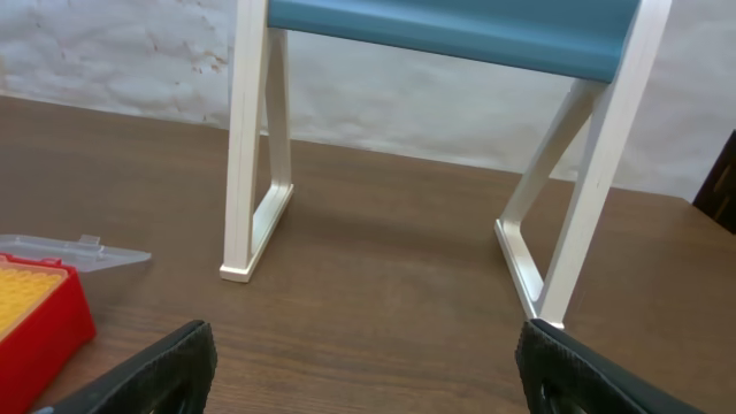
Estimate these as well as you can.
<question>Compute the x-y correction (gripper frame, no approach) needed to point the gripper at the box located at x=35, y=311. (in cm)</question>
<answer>The in-plane displacement from the gripper axis to the box located at x=35, y=311 amounts to 19.7 centimetres left and 8.4 centimetres down.</answer>
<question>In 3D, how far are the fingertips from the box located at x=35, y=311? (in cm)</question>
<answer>The fingertips are 23.1 centimetres from the box located at x=35, y=311.</answer>
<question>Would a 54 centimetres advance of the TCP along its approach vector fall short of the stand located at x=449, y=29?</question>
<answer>no</answer>
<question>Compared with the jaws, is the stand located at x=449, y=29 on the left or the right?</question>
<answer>That's right.</answer>
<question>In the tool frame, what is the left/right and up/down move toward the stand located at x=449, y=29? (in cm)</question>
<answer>The sideways and vertical offset from the gripper's axis to the stand located at x=449, y=29 is 5.6 centimetres right and 6.0 centimetres up.</answer>
